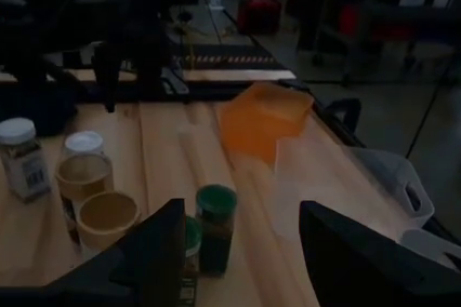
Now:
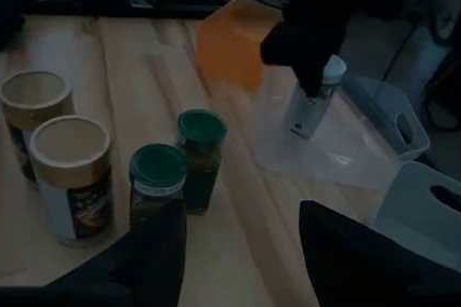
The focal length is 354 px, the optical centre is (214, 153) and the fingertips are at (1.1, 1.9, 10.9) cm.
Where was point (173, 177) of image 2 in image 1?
[190, 242]
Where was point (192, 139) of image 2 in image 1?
[208, 211]
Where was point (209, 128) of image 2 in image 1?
[222, 201]
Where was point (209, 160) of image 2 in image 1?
[223, 229]
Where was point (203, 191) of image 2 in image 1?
[221, 257]
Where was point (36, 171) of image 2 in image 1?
[80, 236]
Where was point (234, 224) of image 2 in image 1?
[249, 283]
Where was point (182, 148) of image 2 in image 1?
[199, 218]
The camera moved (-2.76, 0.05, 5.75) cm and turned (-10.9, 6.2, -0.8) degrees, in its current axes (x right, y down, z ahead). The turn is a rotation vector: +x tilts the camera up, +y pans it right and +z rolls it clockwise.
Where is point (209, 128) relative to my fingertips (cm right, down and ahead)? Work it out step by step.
Match in image 1: (222, 201)
Lens distortion: small
With the camera's turn undone = (222, 201) rotated by (10.9, -6.2, 0.8) degrees = (183, 133)
Shift in x = 183 - 209 = -26 px
Pixels from centre = 183 - 214 = -31 px
Depth = (focal length * move right - pixels from centre * move ahead) / shift = (354 * (-2.76) - (-31) * 5.75) / (-26) = (-977.04 - (-178.25)) / (-26) = -798.79 / (-26) = 30.7 cm
Right of the camera = (x - centre x) * depth / focal length = (209 - 214) * 30.7 / 354 = -0.4 cm
Down from the camera = (y - centre y) * depth / focal length = (128 - 153) * 30.7 / 354 = -2.2 cm
Offset = (right, down, depth) - fingertips = (-0.4, -2.2, 30.7) - (1.1, 1.9, 10.9) = (-1.5, -4.1, 19.8) cm
Between the fingers? no
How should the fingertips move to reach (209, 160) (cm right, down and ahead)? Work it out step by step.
Match in image 1: (223, 229)
Lens distortion: small
With the camera's turn undone = (223, 229) rotated by (10.9, -6.2, 0.8) degrees = (184, 160)
Shift in x = 184 - 209 = -25 px
Pixels from centre = 184 - 214 = -30 px
Depth = (focal length * move right - pixels from centre * move ahead) / shift = (354 * (-2.76) - (-30) * 5.75) / (-25) = (-977.04 - (-172.5)) / (-25) = -804.54 / (-25) = 32.2 cm
Right of the camera = (x - centre x) * depth / focal length = (209 - 214) * 32.2 / 354 = -0.5 cm
Down from the camera = (y - centre y) * depth / focal length = (160 - 153) * 32.2 / 354 = 0.6 cm
Offset = (right, down, depth) - fingertips = (-0.5, 0.6, 32.2) - (1.1, 1.9, 10.9) = (-1.6, -1.3, 21.3) cm
Between the fingers? no
